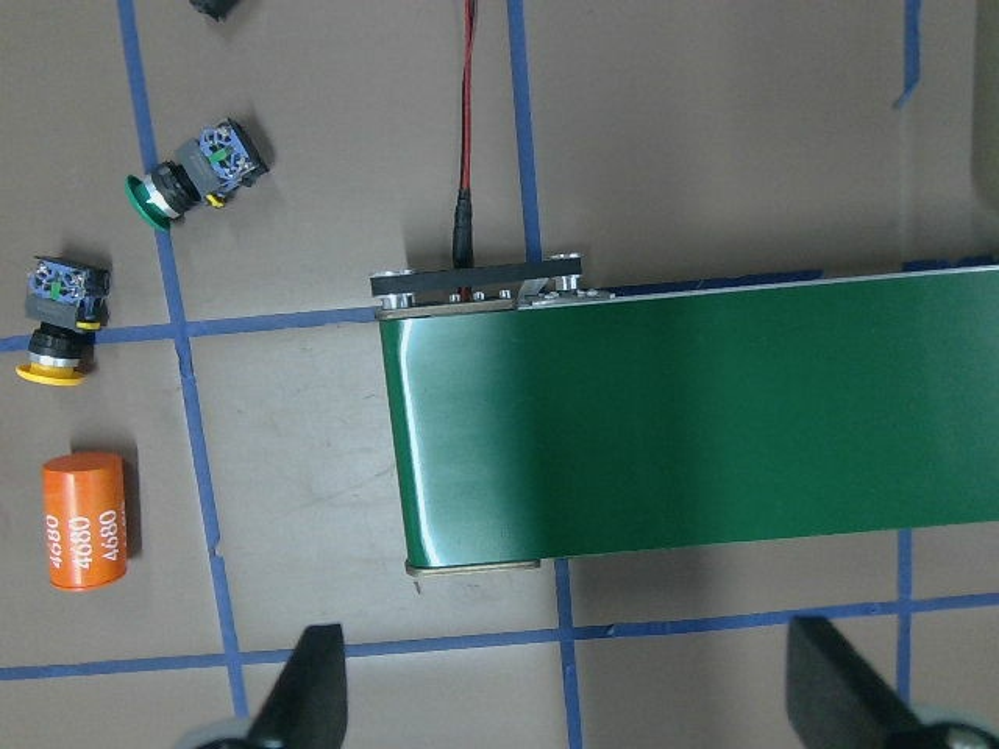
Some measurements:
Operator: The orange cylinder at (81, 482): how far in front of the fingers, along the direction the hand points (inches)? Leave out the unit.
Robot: 11.6
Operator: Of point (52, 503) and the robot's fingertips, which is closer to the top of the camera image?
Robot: point (52, 503)
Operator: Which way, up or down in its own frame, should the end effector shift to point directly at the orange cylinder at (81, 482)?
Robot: down
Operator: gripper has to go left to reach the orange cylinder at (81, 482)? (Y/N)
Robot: Y
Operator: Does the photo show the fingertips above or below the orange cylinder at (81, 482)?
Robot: below
